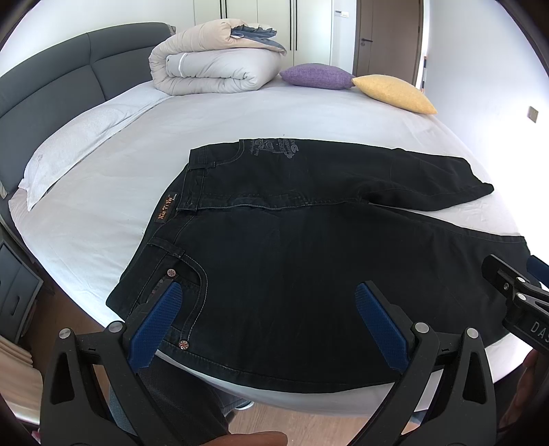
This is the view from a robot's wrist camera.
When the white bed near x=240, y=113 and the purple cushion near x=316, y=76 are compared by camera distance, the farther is the purple cushion.
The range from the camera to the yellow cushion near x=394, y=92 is 677 mm.
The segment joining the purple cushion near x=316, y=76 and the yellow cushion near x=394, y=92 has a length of 388 mm.
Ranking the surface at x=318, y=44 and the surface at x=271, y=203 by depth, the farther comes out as the surface at x=318, y=44.
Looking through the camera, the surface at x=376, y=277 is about 202 mm away.
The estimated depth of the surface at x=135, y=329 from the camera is 62 mm.
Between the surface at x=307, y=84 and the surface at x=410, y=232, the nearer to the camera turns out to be the surface at x=410, y=232.
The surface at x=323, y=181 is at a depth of 307 mm.
